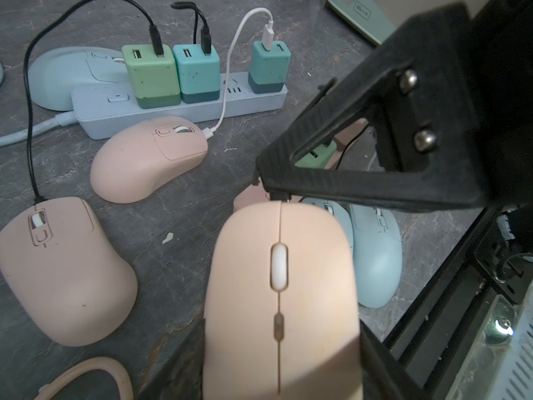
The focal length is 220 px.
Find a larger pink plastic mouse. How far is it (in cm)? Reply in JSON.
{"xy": [61, 270], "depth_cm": 14.8}
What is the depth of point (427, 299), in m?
0.25
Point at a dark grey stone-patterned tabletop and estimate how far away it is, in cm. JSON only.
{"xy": [175, 215], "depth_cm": 21.7}
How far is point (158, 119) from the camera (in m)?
0.23
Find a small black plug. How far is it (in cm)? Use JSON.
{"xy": [281, 197], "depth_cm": 10.1}
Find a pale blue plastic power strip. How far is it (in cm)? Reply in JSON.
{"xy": [184, 108], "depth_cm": 24.3}
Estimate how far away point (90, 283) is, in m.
0.15
